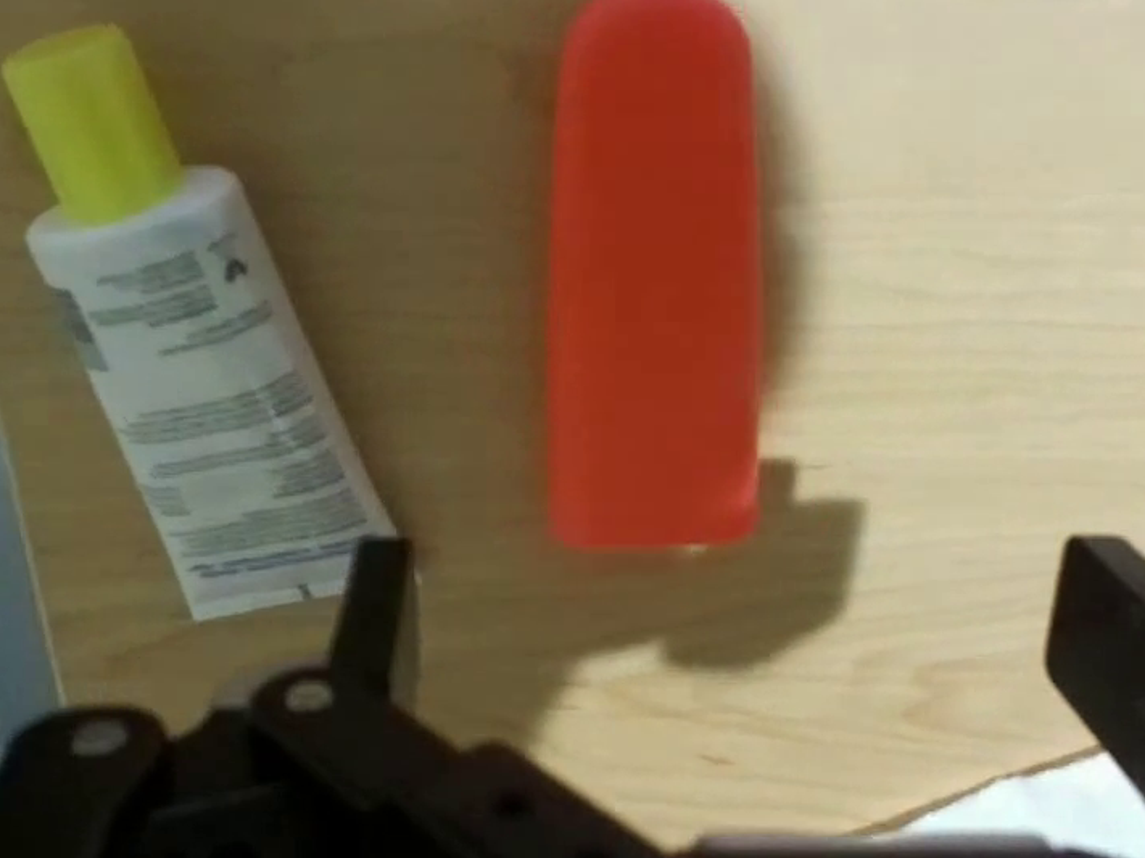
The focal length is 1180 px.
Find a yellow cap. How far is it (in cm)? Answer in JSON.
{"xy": [99, 126], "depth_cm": 19.9}
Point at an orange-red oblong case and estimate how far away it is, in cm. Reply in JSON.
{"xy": [657, 271], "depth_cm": 20.2}
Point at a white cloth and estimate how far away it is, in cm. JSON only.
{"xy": [1036, 808], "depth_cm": 29.1}
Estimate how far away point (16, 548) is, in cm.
93.6
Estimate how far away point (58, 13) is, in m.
0.213
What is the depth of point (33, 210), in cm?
23.0
